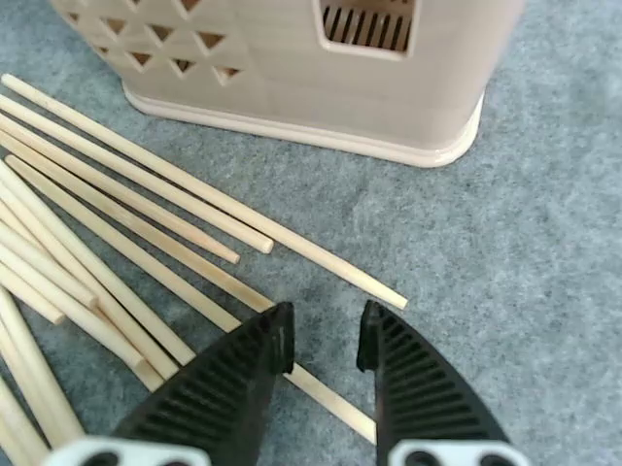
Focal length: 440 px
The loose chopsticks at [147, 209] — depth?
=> 16.4 centimetres.
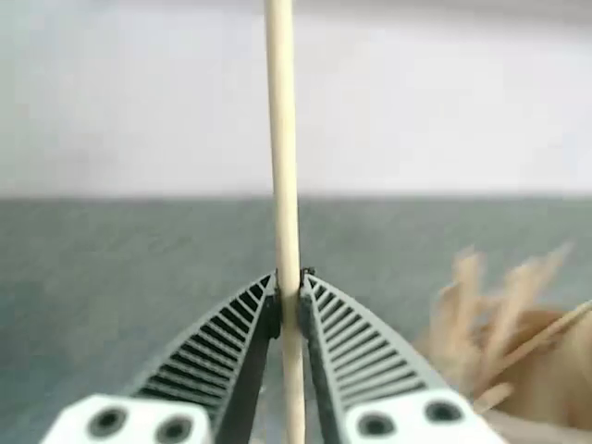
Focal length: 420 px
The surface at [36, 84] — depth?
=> 36.6 centimetres.
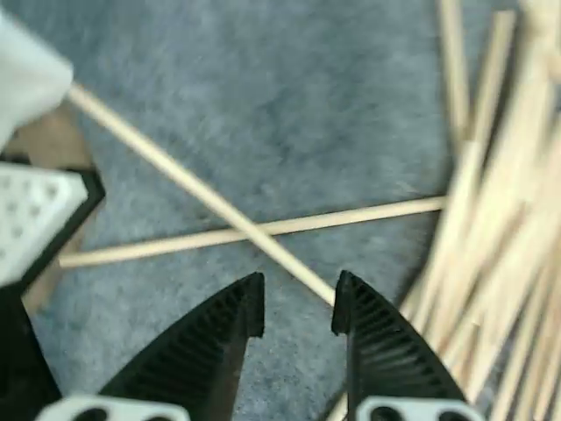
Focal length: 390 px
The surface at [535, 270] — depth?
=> 18.1 centimetres.
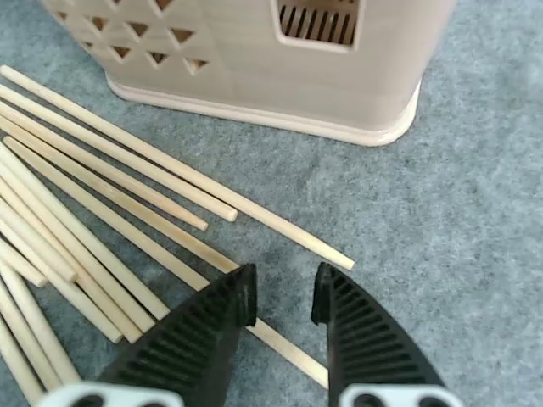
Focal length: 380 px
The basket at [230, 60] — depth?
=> 13.3 centimetres.
